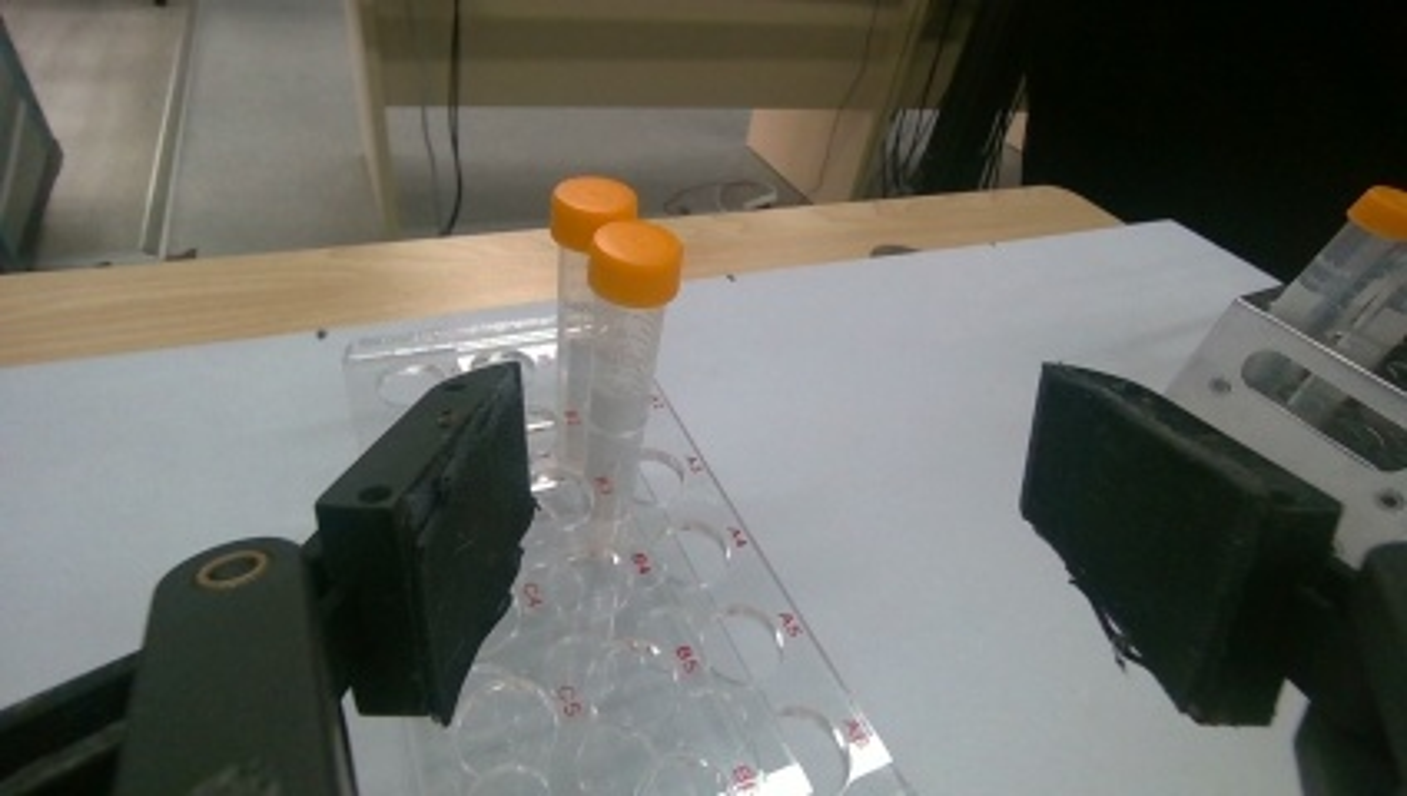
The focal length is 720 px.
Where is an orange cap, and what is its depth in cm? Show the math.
Position in the image: (638, 250)
Edges: (589, 265), (678, 265)
Apparent size = 678 - 589 = 89 px
Real size ≈ 2.0 cm
Depth = focal length × real size / apparent size = 720 × 2.0 / 89 = 16.2 cm
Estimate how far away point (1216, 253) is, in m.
0.52
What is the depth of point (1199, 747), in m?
0.22
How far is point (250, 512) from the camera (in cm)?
23.1
